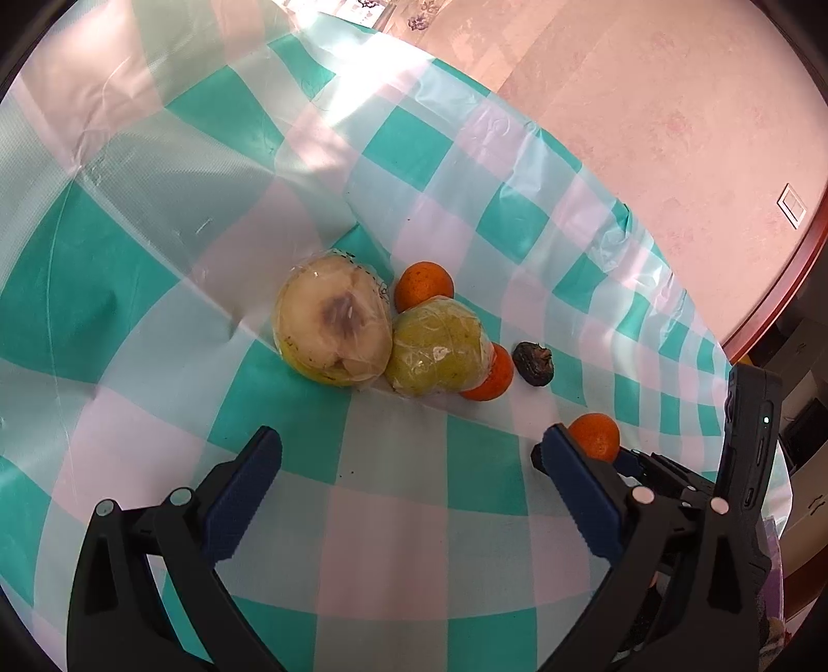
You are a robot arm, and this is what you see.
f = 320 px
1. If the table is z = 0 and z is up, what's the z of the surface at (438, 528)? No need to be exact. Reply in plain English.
Measured up from the table, the surface at (438, 528) is at 0 cm.
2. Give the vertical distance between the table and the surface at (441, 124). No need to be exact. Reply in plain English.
Measured up from the table, the surface at (441, 124) is at 11 cm.
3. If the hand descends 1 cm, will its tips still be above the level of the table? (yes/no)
yes
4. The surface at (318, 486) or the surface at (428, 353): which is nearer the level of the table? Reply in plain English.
Of the surface at (318, 486) and the surface at (428, 353), the surface at (318, 486) is lower.
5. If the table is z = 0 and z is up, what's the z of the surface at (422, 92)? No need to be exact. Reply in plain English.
Measured up from the table, the surface at (422, 92) is at 13 cm.
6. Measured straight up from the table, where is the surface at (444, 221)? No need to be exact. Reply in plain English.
Relative to the table, the height of the surface at (444, 221) is 5 cm.
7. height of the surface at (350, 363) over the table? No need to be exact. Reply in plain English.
Relative to the table, the height of the surface at (350, 363) is 2 cm.
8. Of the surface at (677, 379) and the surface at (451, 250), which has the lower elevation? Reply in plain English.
The one that's lower is the surface at (451, 250).
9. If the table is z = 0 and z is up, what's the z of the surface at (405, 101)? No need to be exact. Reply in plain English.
Relative to the table, the height of the surface at (405, 101) is 12 cm.
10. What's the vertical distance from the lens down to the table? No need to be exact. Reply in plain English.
The lens's height over the table is 13 cm.
